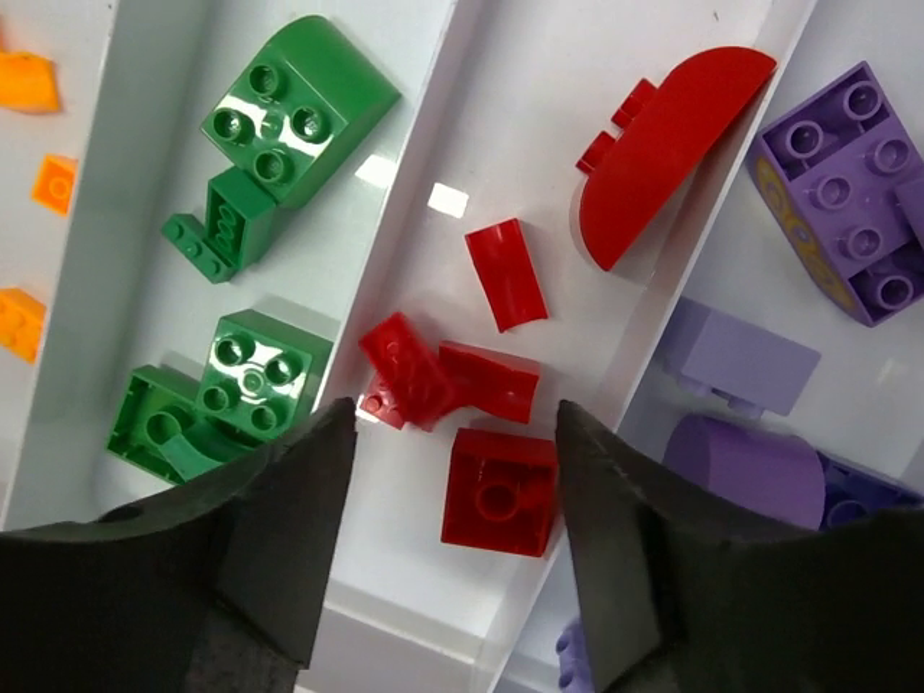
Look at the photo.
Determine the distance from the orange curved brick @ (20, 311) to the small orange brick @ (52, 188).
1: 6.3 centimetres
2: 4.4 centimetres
2

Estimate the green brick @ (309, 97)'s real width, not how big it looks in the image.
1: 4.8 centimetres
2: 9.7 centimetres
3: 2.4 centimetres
1

